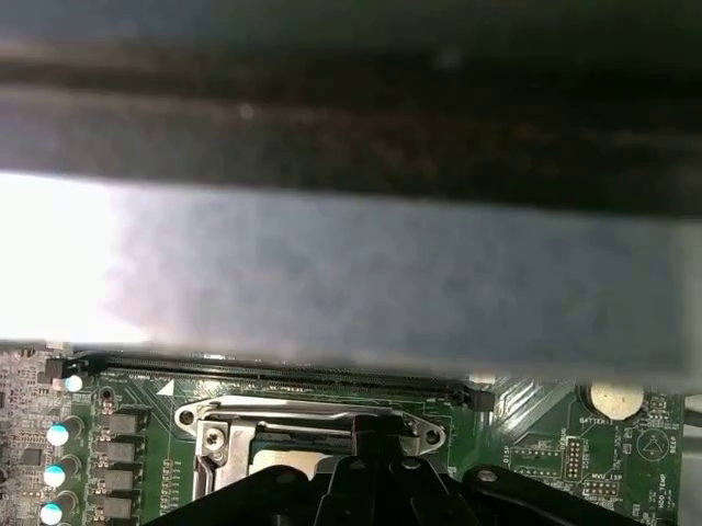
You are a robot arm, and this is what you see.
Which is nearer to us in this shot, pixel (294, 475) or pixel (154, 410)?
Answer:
pixel (294, 475)
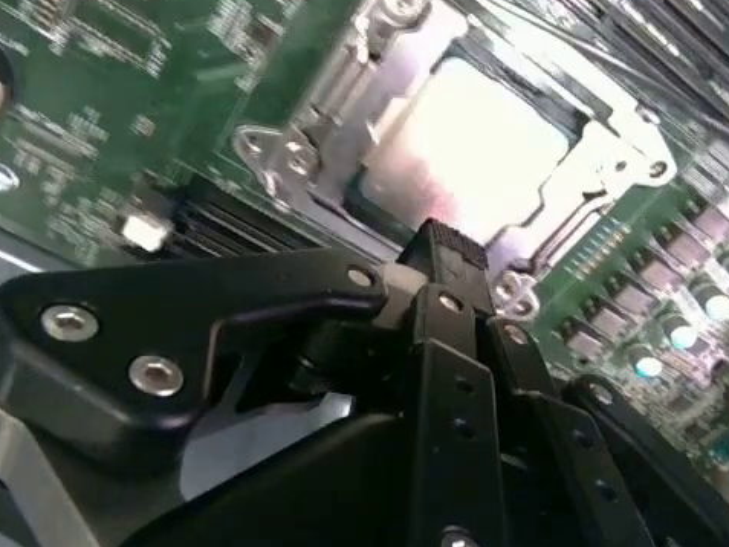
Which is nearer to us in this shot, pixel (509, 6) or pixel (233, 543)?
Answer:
pixel (233, 543)
